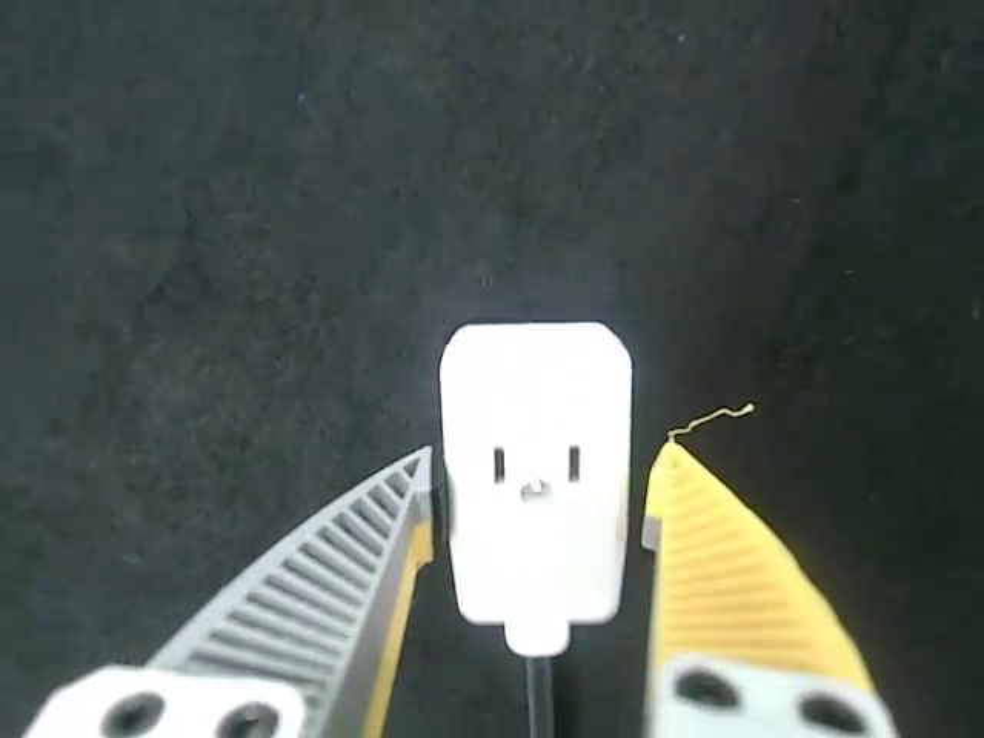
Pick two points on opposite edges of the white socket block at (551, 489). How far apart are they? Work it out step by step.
Physical size ≈ 2.8 cm
Opposite edges: (449, 489), (628, 489)
Size in the image = 628 − 449 = 179 px
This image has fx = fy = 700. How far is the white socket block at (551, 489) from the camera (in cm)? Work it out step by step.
Distance from the camera = focal length × physical size ÷ size in the image = 700 × 2.8 ÷ 179 = 10.9 cm
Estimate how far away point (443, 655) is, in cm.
13.8
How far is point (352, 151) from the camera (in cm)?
12.0
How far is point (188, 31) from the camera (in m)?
0.117
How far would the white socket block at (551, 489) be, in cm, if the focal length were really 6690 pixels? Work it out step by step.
Distance from the camera = focal length × physical size ÷ size in the image = 6690 × 2.8 ÷ 179 = 104.6 cm
